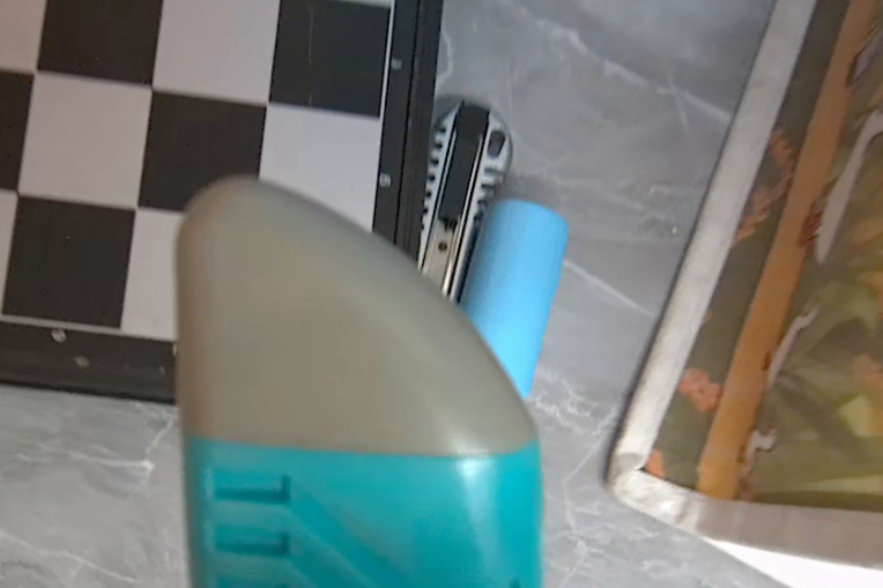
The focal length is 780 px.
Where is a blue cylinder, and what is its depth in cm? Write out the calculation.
Pixel: (516, 269)
Endpoints: (466, 282), (552, 305)
Size in the image = sqrt((552 - 466)**2 + (305 - 282)**2) = 89 px
Physical size ~ 2.9 cm
Distance from the camera = focal length * physical size / size in the image = 780 * 2.9 / 89 = 25.4 cm
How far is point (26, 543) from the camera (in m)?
0.257
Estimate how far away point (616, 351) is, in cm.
27.7
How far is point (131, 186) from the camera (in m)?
0.234
